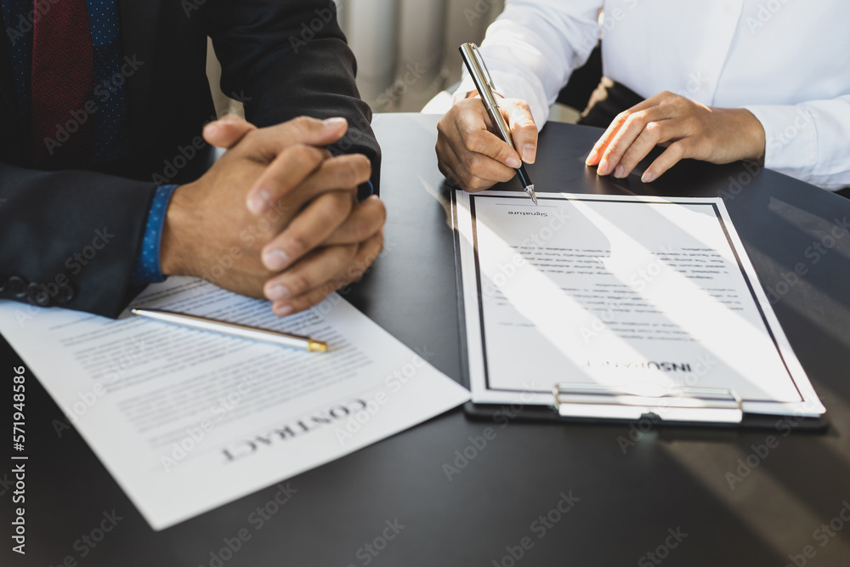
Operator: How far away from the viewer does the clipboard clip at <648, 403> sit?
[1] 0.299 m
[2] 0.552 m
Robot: [2]
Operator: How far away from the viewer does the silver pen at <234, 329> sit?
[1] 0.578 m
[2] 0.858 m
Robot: [1]
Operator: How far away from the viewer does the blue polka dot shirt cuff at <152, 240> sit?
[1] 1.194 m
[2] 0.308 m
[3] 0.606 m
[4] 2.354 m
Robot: [3]
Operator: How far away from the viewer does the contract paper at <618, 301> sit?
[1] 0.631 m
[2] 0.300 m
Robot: [1]
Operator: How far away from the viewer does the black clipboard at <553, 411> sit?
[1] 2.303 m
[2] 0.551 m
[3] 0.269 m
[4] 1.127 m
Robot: [2]
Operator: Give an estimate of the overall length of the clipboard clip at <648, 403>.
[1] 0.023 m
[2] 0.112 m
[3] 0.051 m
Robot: [2]
